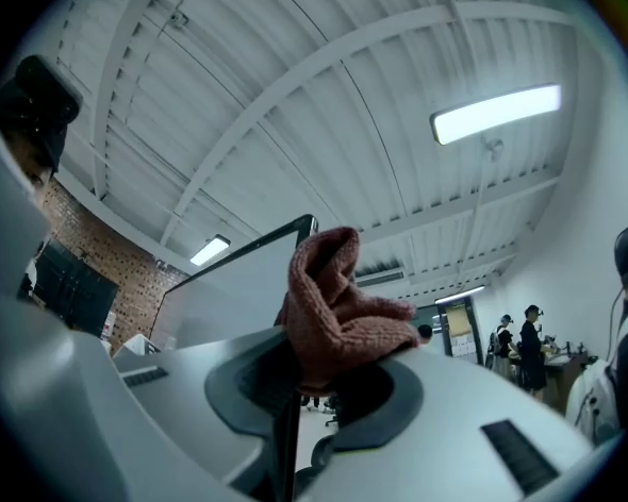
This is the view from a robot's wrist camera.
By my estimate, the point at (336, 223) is 1.81 m from the camera.
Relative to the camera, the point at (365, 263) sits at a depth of 2.51 m.
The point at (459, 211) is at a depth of 1.26 m.
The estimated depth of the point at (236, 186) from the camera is 1.45 m.
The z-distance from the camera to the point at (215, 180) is 1.38 m.
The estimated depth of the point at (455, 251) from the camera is 2.06 m.
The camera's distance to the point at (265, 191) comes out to 1.50 m.
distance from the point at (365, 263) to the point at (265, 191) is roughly 1.83 m
